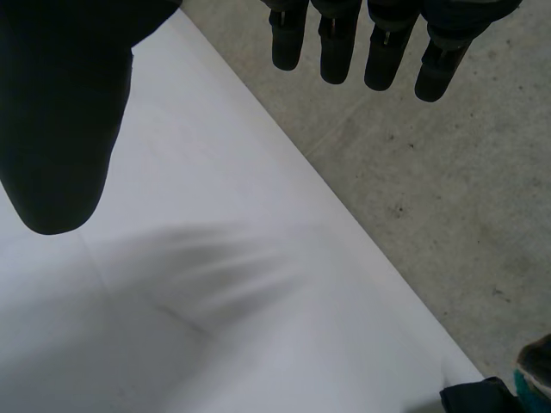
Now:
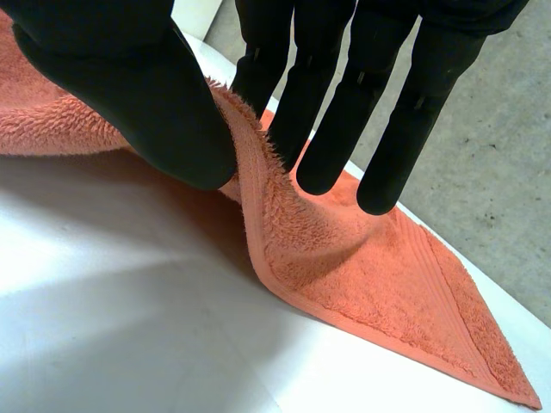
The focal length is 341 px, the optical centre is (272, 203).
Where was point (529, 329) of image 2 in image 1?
[403, 303]
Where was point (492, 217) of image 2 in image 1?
[400, 208]
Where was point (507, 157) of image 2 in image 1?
[421, 157]
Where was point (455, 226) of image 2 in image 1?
[370, 213]
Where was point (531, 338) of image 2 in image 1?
[399, 309]
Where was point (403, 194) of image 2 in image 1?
[332, 179]
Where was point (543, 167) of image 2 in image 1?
[447, 170]
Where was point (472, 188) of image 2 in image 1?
[389, 180]
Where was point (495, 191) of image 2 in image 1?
[407, 186]
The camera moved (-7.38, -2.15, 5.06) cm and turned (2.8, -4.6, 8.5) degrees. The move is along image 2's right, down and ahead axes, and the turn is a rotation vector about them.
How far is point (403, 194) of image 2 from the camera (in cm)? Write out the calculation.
Match in image 1: (332, 179)
Lens distortion: small
Corrected for the turn = (332, 179) rotated by (-2.8, 4.6, -8.5) degrees = (357, 185)
Disparity in x = 357 - 403 = -46 px
Pixels from centre = 357 - 272 = 85 px
Depth = (focal length * move right - pixels from centre * move ahead) / disparity = (341 * (-7.38) - 85 * 5.06) / (-46) = (-2516.58 - 430.1) / (-46) = -2946.68 / (-46) = 64.1 cm
